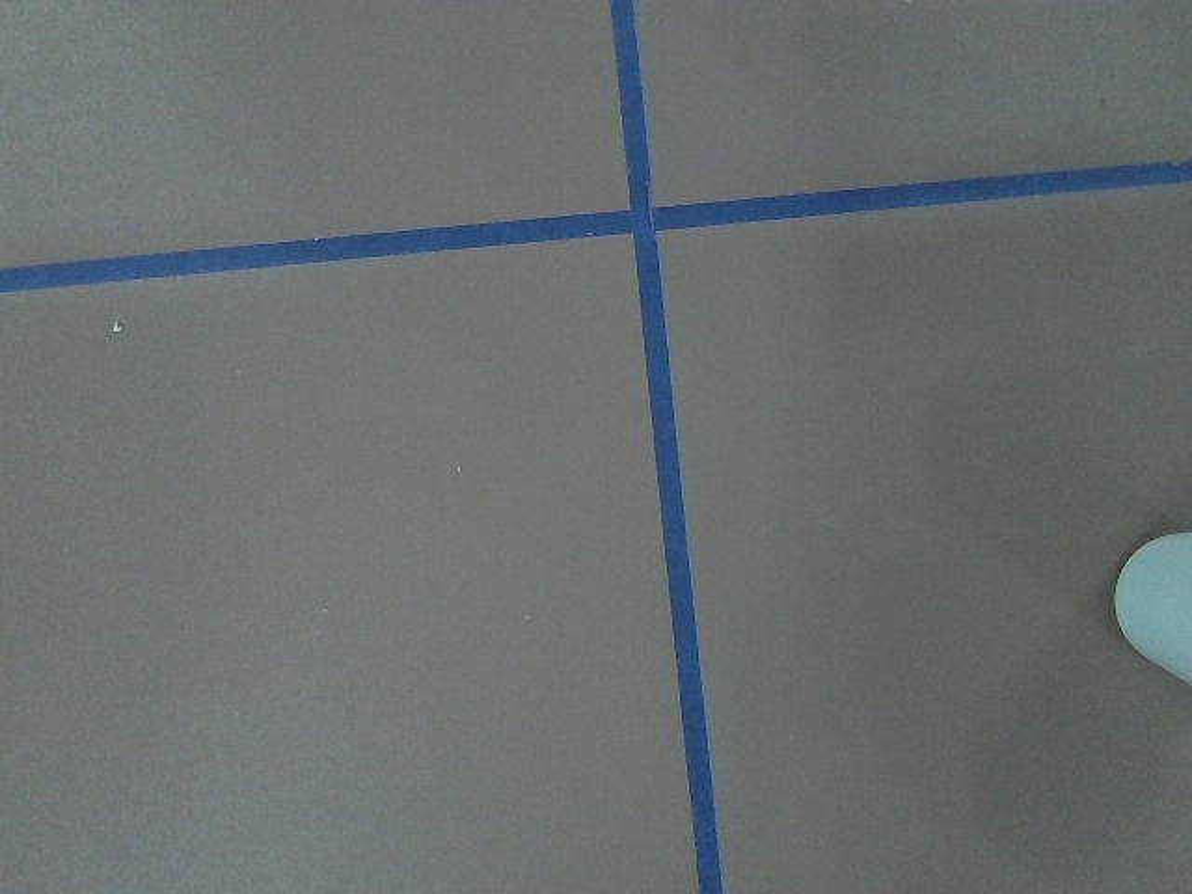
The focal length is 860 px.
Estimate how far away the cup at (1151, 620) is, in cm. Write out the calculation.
Actual size ≈ 5.2 cm
Endpoints: (1151, 541), (1151, 663)
Apparent size = 663 − 541 = 122 px
Depth = focal length × actual size / apparent size = 860 × 5.2 / 122 = 36.7 cm
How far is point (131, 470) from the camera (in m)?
0.37
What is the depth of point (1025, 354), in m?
0.38
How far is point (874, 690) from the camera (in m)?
0.38
